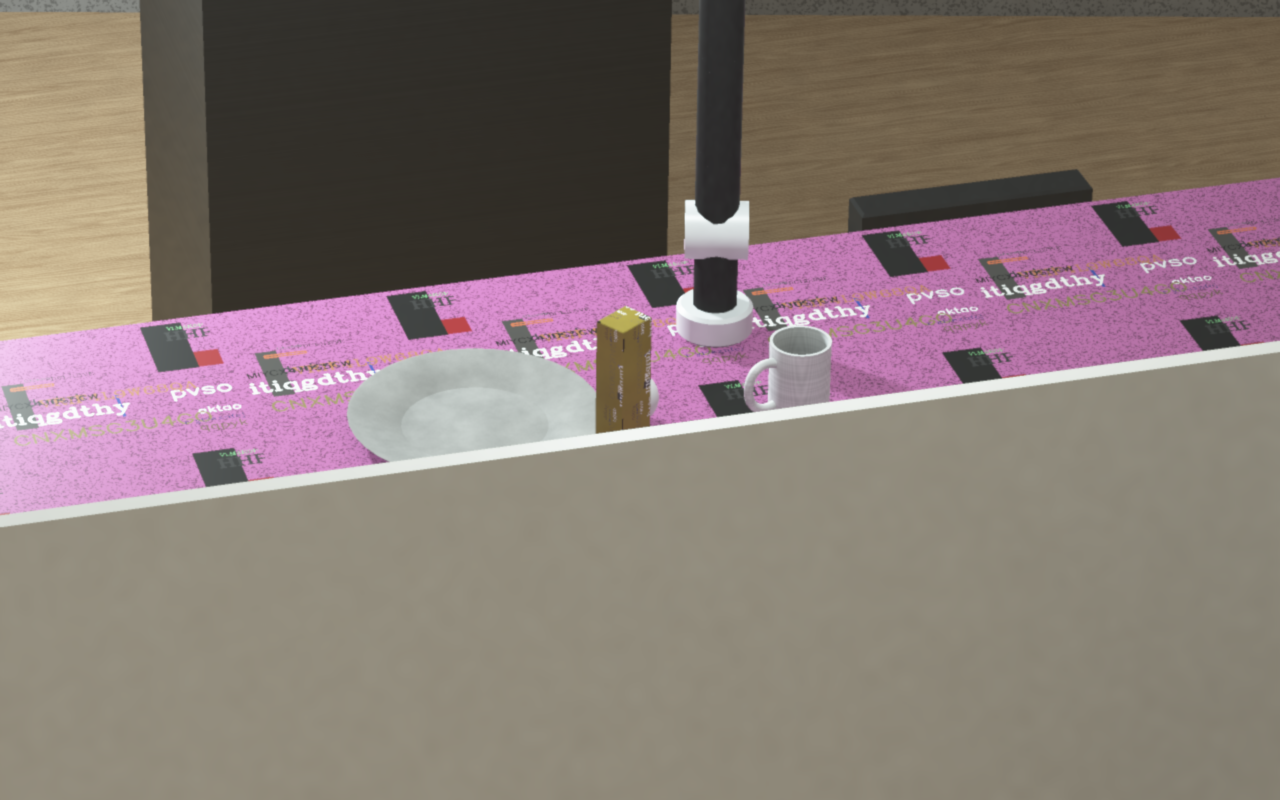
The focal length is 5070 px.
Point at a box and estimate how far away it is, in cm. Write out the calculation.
Position in the image: (623, 371)
Opposite edges: (596, 369), (650, 370)
Span in pixels = √((650 - 596)² + (370 - 369)²) = 54 px
Real span ≈ 5.6 cm
Distance = focal length × real span / span in pixels = 5070 × 5.6 / 54 = 525.8 cm
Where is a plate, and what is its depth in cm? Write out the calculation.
Position in the image: (468, 404)
Opposite edges: (347, 415), (587, 383)
Span in pixels = √((587 - 347)² + (415 - 383)²) = 242 px
Real span ≈ 26.0 cm
Distance = focal length × real span / span in pixels = 5070 × 26.0 / 242 = 544.7 cm
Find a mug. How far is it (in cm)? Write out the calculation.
Position in the image: (794, 369)
Opposite edges: (752, 369), (830, 369)
Span in pixels = 830 - 752 = 78 px
Real span ≈ 8.2 cm
Distance = focal length × real span / span in pixels = 5070 × 8.2 / 78 = 533.0 cm
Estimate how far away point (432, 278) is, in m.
6.749
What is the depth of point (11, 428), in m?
5.313
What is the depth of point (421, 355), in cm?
541.9
